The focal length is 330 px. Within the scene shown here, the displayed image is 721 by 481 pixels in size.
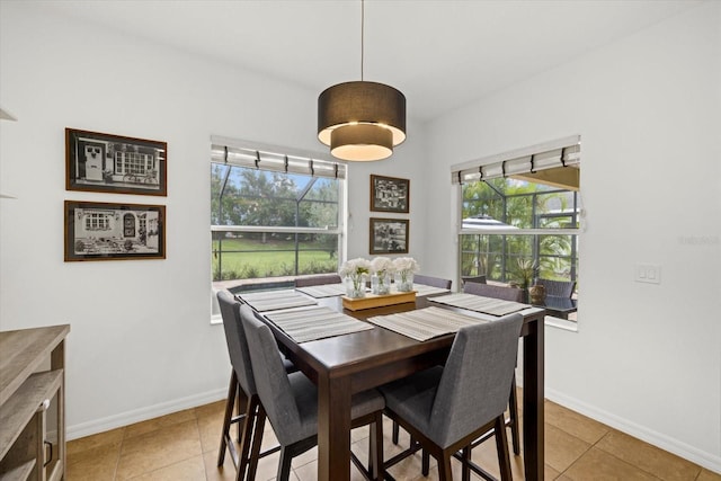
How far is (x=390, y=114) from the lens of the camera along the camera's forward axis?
153cm

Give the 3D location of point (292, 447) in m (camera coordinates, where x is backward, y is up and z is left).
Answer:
(-1.25, -0.80, 0.26)

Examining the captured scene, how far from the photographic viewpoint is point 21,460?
1.16 m

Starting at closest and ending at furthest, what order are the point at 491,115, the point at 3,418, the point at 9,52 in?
the point at 3,418 < the point at 9,52 < the point at 491,115

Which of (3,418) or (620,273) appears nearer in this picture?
(3,418)

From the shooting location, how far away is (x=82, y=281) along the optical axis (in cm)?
204

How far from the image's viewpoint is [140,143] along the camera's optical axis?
219 cm

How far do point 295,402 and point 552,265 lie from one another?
2.32 m

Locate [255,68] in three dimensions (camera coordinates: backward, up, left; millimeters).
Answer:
(-2574, 1365, 834)

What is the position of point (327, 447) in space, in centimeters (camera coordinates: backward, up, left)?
(-107, -68, 11)

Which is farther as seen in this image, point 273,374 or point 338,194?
point 338,194

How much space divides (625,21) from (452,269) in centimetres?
227

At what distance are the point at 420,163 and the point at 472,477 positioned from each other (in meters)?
2.89

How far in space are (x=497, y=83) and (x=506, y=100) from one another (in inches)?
6.7

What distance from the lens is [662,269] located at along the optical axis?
1994 millimetres

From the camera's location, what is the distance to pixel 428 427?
125 centimetres

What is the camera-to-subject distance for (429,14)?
1942 millimetres

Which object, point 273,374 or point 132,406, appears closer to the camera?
point 273,374

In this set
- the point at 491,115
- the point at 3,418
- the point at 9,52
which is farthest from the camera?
the point at 491,115

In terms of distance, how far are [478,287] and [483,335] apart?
1.13m

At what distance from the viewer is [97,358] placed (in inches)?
81.8

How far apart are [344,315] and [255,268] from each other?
1450 mm

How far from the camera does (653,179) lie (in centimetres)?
203
